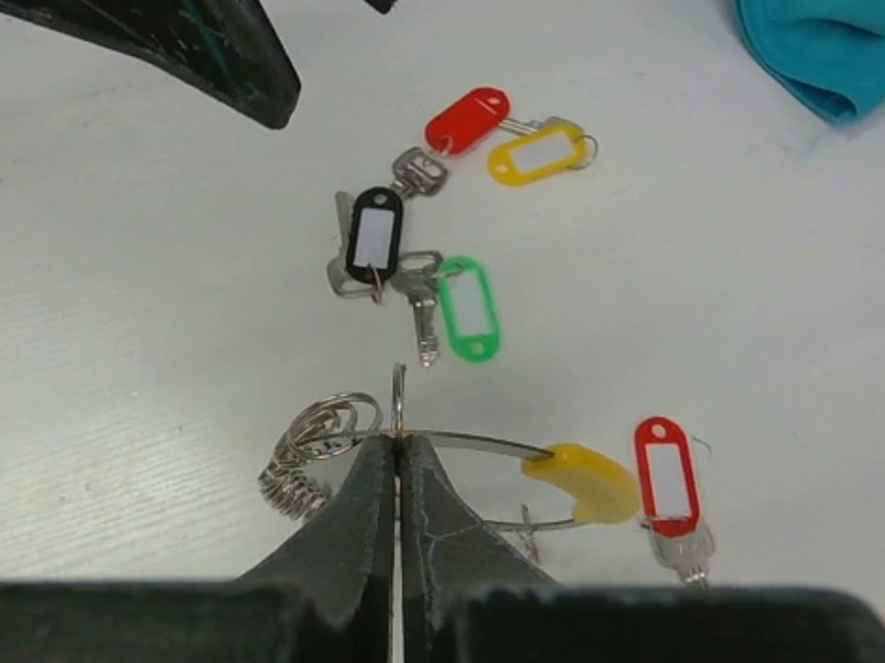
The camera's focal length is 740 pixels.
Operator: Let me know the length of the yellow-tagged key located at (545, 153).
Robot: 4.8 centimeters
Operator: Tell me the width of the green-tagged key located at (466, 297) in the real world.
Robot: 2.1 centimeters
